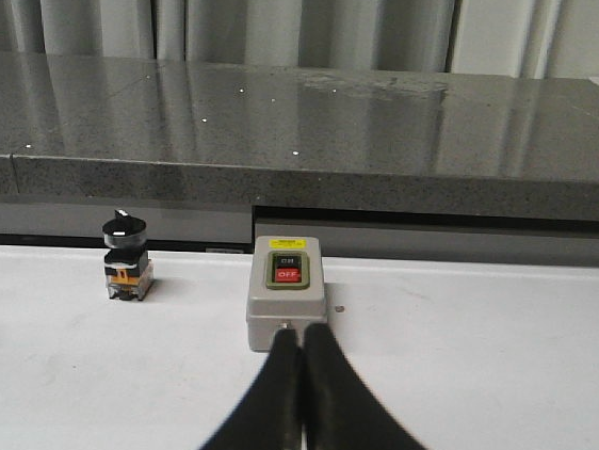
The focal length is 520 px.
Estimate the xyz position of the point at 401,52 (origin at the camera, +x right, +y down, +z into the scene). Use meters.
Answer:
(0.212, -0.358, 1.097)

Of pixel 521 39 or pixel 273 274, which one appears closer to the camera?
pixel 273 274

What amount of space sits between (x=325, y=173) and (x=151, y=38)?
72.2cm

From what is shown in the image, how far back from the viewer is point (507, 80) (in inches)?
40.26

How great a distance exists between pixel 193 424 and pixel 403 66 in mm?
944

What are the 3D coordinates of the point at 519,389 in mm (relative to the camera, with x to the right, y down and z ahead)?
(156, 117, 377)

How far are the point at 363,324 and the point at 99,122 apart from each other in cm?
39.7

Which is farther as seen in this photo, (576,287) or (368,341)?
(576,287)

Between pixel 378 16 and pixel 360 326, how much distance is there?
800 millimetres

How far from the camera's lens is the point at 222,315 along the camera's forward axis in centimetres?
44.1

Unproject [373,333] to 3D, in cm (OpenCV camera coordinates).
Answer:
(6.0, 8.8, 42.8)

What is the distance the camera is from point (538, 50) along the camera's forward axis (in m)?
1.053

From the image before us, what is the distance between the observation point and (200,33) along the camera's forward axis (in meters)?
1.046

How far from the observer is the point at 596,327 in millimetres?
449

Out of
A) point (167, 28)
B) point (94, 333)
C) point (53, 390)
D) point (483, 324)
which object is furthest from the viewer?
point (167, 28)

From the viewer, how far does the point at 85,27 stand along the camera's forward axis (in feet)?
3.500

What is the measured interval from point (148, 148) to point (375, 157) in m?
0.233

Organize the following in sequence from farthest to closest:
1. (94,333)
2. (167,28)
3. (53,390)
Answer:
(167,28)
(94,333)
(53,390)

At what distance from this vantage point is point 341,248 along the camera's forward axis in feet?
1.794

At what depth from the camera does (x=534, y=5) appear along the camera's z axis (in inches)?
39.97

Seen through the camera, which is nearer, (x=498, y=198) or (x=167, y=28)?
(x=498, y=198)

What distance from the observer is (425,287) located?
0.497 metres

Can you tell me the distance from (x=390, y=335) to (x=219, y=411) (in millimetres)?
154
